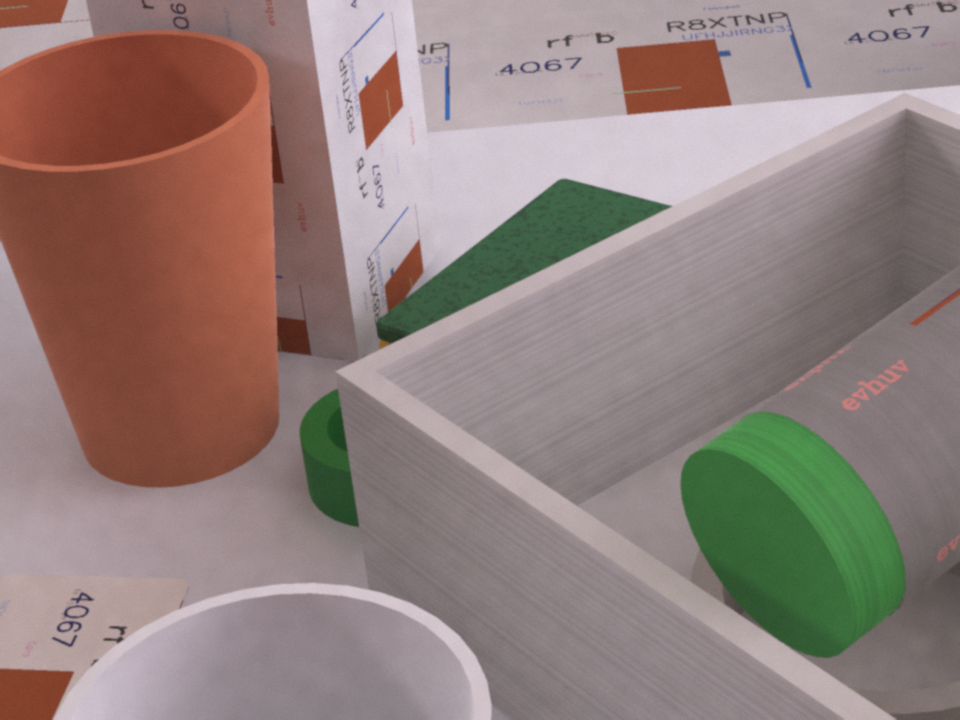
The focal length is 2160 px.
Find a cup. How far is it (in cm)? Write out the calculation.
Pixel: (147, 246)
Edge pixels: (130, 31), (145, 486)
Span in the image = √((145 − 130)² + (486 − 31)²) = 455 px
Real span ≈ 13.0 cm
Depth = focal length × real span ÷ span in the image = 2160 × 13.0 ÷ 455 = 61.7 cm
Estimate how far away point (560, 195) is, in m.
0.677
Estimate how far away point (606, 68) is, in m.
2.276
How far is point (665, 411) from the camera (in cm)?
59.7
